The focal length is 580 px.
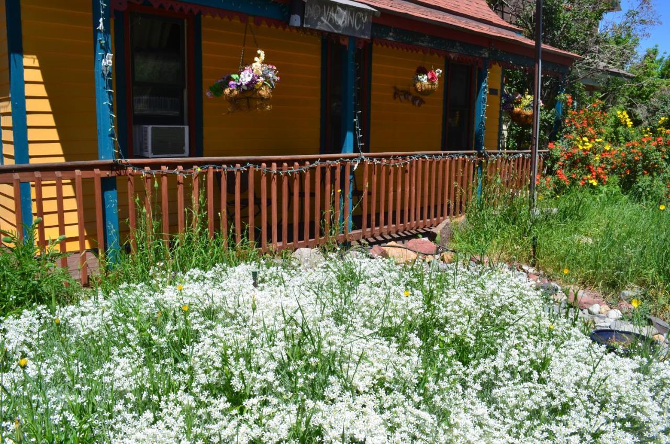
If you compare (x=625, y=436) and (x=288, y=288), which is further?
(x=288, y=288)

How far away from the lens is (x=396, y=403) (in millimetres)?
2953

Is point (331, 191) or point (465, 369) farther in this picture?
point (331, 191)

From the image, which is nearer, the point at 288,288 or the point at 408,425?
the point at 408,425

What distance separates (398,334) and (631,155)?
952 centimetres

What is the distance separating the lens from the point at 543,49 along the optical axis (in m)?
10.9

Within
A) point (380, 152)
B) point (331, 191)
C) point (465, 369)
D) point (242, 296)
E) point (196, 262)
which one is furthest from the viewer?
point (380, 152)

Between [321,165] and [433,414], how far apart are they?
431cm

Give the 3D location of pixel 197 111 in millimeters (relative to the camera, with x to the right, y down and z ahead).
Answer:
(-1742, -1403, 7355)

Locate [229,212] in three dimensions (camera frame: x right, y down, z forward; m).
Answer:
(-1.37, -0.12, 7.52)

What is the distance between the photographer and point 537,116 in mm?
8086

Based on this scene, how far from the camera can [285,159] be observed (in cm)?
670

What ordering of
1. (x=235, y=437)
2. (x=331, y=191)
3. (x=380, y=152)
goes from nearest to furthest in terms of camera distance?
(x=235, y=437) < (x=331, y=191) < (x=380, y=152)

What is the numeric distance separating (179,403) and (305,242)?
4008 millimetres

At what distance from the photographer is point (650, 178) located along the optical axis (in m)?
11.2

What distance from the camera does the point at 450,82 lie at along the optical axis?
38.2ft

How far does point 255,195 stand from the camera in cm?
795

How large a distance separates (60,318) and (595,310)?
4762 millimetres

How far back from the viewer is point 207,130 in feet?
24.8

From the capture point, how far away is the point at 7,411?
108 inches

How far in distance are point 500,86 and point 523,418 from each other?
36.8 ft

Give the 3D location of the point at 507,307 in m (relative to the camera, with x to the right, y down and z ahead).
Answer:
(1.28, 0.63, 4.30)

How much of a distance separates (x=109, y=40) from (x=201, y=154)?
2.56 meters
